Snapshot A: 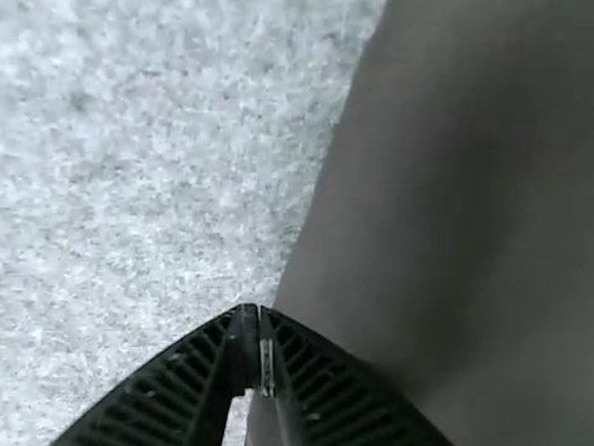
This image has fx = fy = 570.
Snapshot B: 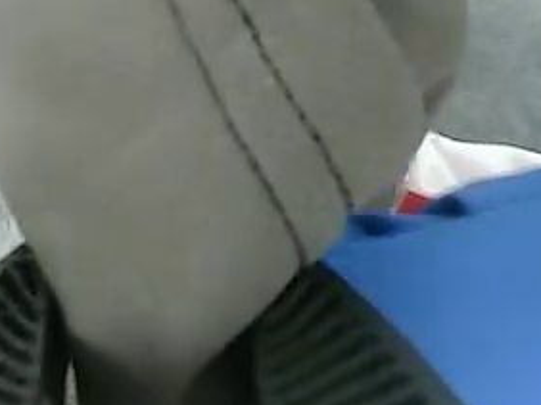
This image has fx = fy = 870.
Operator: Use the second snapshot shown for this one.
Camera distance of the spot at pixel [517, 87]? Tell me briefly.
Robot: About 10.5 inches from the camera.
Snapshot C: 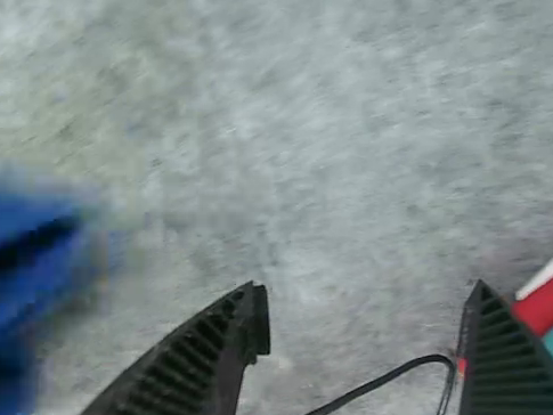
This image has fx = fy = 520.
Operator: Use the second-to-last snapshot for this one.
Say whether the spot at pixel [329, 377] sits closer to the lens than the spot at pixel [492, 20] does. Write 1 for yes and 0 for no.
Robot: 1
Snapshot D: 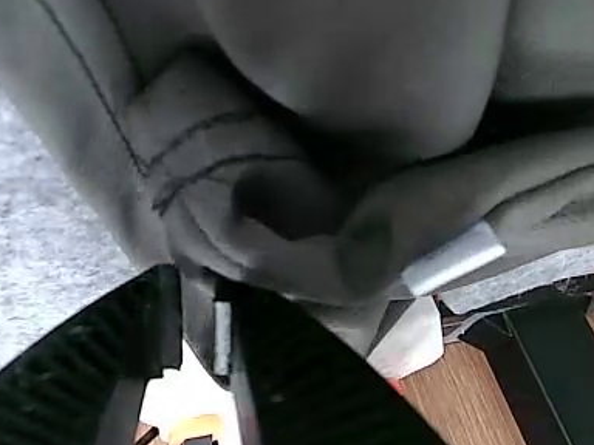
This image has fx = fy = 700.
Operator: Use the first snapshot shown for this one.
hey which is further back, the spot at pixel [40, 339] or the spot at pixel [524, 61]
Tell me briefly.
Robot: The spot at pixel [40, 339] is farther.
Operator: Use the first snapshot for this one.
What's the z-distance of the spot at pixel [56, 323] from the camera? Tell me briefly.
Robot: It's 5.5 inches away.
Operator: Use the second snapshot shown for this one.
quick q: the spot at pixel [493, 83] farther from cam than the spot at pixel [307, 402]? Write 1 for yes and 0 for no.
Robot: 1
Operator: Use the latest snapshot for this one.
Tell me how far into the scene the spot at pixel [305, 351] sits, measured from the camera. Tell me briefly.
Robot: Roughly 4.2 inches.
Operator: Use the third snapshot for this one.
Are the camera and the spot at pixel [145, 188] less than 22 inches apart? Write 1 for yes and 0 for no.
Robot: 1
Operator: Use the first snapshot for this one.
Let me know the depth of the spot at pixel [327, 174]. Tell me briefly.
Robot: Somewhere near 4.7 inches.
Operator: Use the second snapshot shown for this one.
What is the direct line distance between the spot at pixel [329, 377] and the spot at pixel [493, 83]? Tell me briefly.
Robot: ~7.2 inches
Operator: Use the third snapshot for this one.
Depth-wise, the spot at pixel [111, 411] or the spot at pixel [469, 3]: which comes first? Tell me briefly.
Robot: Should be the spot at pixel [111, 411].
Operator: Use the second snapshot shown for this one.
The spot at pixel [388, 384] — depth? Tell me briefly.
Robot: About 3.9 inches.
